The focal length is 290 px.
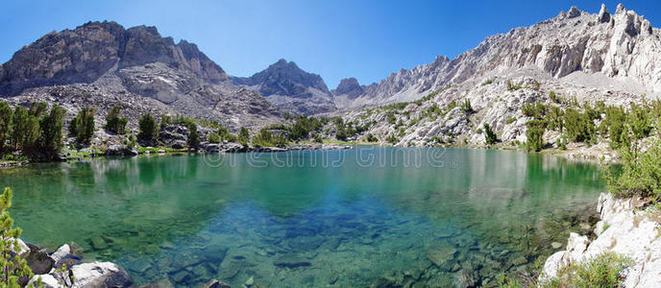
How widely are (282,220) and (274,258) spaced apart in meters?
6.21

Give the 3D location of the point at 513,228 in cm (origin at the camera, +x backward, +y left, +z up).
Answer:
(-1742, -1115, -518)

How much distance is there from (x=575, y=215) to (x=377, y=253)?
15.5 metres

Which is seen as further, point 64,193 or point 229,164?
point 229,164

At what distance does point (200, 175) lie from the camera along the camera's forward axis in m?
43.0

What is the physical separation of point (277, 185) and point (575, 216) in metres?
27.4

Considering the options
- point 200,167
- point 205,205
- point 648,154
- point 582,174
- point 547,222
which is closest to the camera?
point 648,154

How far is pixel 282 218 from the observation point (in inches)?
809

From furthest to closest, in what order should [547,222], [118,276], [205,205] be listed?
[205,205] > [547,222] > [118,276]

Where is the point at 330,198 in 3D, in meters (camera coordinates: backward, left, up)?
(-27.23, 0.05, -5.17)

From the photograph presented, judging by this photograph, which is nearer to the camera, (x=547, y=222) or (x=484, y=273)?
(x=484, y=273)

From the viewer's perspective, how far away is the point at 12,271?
573 cm

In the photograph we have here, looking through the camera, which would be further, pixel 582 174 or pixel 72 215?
pixel 582 174

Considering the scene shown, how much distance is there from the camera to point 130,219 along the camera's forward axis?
19.8 metres

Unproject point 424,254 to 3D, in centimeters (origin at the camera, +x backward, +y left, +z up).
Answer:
(-1428, -468, -554)

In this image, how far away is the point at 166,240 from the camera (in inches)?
629

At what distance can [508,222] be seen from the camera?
18750 millimetres

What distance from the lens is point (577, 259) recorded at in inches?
392

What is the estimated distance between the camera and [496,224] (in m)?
18.5

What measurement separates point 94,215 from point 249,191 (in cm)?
1284

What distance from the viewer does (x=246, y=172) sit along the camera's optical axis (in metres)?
46.5

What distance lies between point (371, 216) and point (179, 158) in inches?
2542

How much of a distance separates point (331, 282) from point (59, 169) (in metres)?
53.6
